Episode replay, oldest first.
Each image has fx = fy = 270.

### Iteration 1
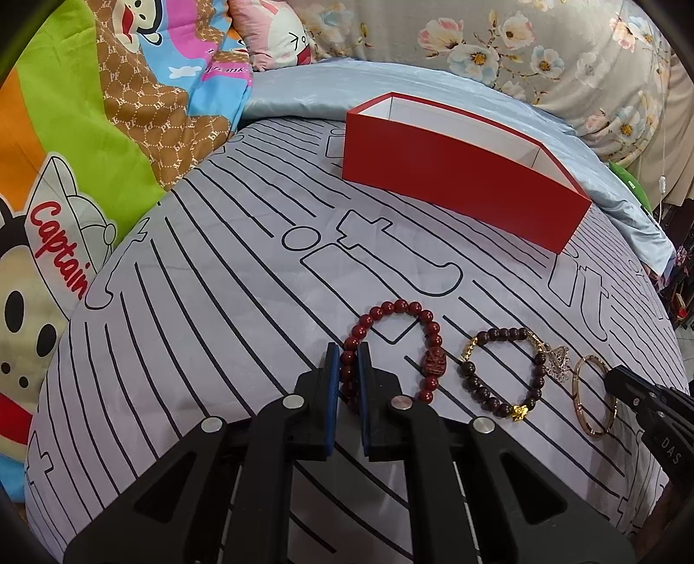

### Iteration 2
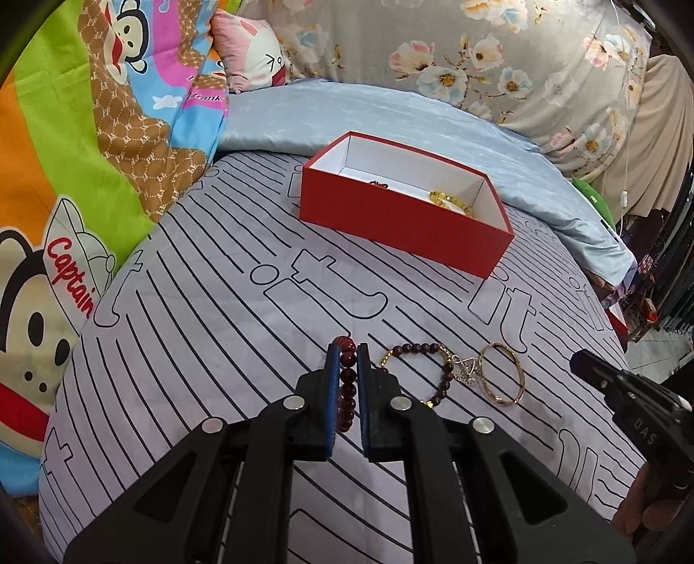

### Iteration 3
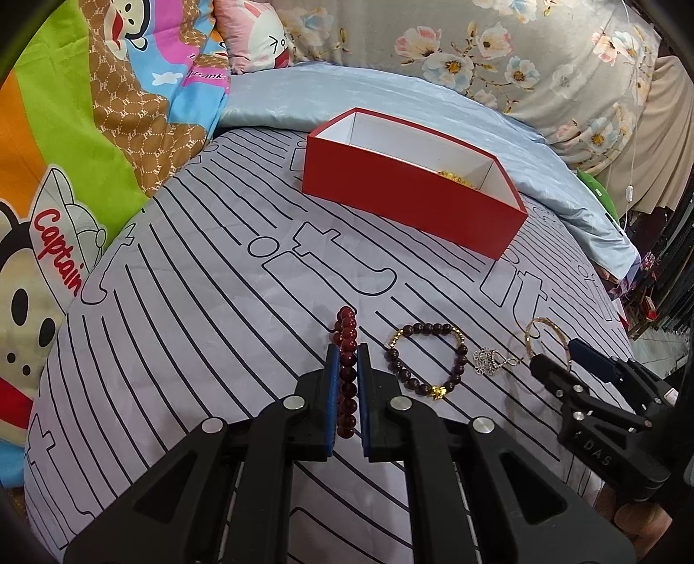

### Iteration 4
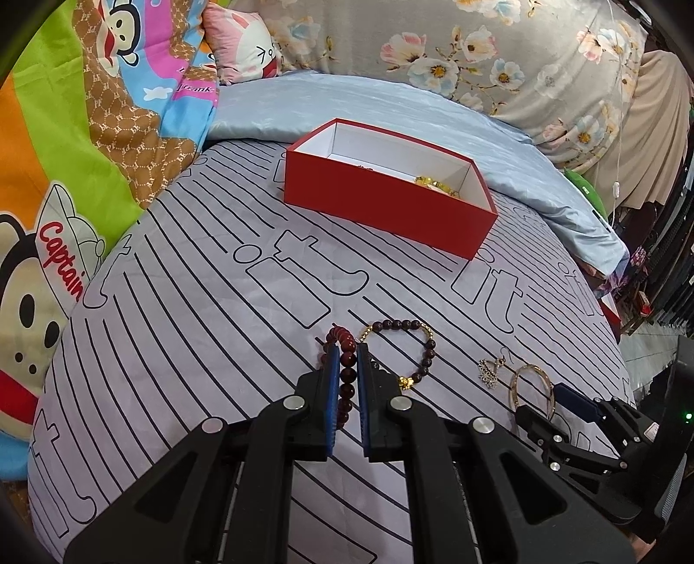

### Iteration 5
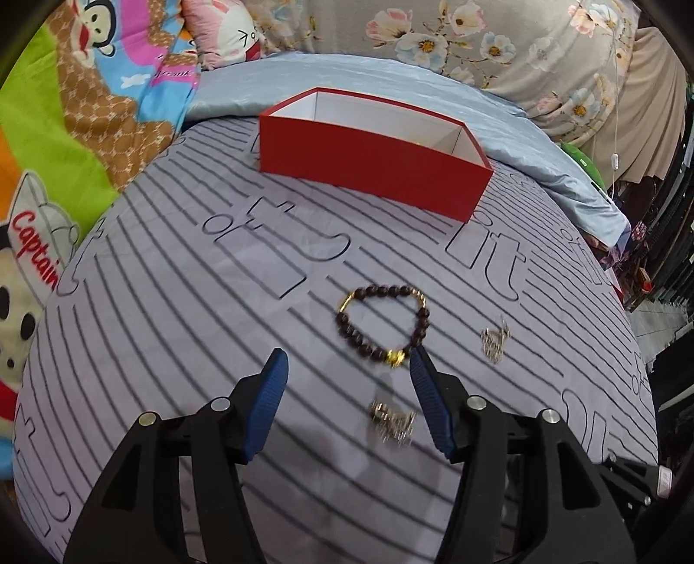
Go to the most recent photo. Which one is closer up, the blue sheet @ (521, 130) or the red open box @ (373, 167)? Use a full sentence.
Between the blue sheet @ (521, 130) and the red open box @ (373, 167), the lens is nearest to the red open box.
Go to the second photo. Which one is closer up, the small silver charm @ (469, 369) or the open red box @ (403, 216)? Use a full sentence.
Comparing how far the small silver charm @ (469, 369) and the open red box @ (403, 216) are from the camera, the nearer is the small silver charm.
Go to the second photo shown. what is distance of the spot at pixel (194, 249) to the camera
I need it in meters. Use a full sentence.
The spot at pixel (194, 249) appears at a camera distance of 0.23 meters.
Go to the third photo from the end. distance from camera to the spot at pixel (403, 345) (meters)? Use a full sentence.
Measured from the camera, the spot at pixel (403, 345) is 0.18 meters away.
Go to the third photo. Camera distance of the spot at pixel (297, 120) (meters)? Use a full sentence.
Relative to the camera, the spot at pixel (297, 120) sits at a depth of 0.36 meters.
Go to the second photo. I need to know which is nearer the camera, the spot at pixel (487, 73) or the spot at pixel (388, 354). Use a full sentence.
Of the spot at pixel (487, 73) and the spot at pixel (388, 354), nearest the camera position is the spot at pixel (388, 354).
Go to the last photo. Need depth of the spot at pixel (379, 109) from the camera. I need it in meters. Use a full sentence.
From where the picture was taken, the spot at pixel (379, 109) is about 0.33 meters away.
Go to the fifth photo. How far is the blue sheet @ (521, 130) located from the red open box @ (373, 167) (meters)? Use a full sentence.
The estimated distance from the red open box @ (373, 167) to the blue sheet @ (521, 130) is 0.80 meters.
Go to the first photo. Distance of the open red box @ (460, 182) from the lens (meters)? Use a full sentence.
The camera sees the open red box @ (460, 182) at a depth of 0.20 meters.
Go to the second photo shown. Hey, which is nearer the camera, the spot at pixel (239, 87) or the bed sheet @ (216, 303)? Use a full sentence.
For the spot at pixel (239, 87) versus the bed sheet @ (216, 303), closer to the camera is the bed sheet @ (216, 303).
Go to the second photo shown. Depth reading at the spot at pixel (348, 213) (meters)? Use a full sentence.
The distance between the camera and the spot at pixel (348, 213) comes out to 0.27 meters.
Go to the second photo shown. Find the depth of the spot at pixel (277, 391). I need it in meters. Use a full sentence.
The spot at pixel (277, 391) is at a depth of 0.16 meters.
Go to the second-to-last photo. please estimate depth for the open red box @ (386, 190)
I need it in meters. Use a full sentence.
The open red box @ (386, 190) lies at roughly 0.25 meters from the camera.
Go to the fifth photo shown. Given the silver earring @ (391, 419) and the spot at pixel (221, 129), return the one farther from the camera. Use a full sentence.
When the silver earring @ (391, 419) and the spot at pixel (221, 129) are compared by camera distance, the farther is the spot at pixel (221, 129).
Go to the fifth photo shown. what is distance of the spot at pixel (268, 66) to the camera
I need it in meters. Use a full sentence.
The spot at pixel (268, 66) has a depth from the camera of 0.59 meters.
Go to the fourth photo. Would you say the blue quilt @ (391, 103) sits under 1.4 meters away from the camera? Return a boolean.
True
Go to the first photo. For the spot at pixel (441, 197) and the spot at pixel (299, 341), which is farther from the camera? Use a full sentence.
Of the spot at pixel (441, 197) and the spot at pixel (299, 341), the one with the larger depth is the spot at pixel (441, 197).
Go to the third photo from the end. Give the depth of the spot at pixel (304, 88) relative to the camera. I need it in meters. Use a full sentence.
From the lens, the spot at pixel (304, 88) is about 0.50 meters away.
